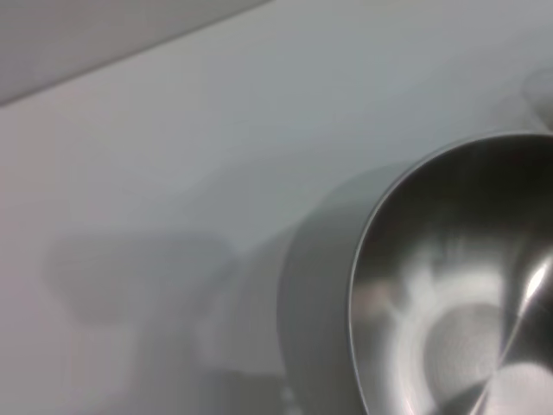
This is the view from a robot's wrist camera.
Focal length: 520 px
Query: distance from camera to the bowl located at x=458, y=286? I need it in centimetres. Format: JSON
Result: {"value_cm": 30.9}
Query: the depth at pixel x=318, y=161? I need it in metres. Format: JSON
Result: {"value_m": 0.347}
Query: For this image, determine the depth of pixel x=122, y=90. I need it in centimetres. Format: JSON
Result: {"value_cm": 35.9}
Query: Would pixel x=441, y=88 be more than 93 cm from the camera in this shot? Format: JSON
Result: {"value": false}
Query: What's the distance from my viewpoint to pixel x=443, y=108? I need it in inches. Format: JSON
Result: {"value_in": 14.7}
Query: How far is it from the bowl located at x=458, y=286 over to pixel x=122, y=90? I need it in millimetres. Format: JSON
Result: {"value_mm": 250}
